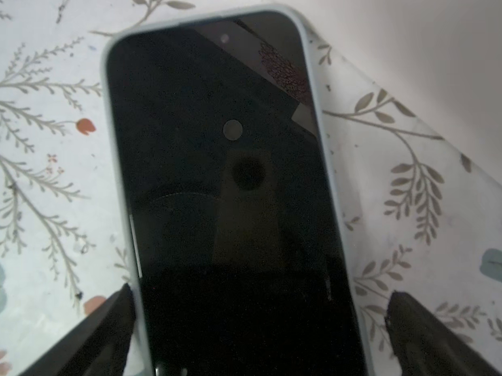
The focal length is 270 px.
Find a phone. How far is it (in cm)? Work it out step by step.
Location: (247, 330)
Opposite edges: (131, 236), (336, 200)
Apparent size = sqrt((336 - 131)**2 + (236 - 200)**2) = 208 px
True size ~ 7.3 cm
Depth = focal length * true size / apparent size = 270 * 7.3 / 208 = 9.5 cm
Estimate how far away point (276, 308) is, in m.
0.095
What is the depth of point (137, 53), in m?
0.098
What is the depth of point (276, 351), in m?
0.094
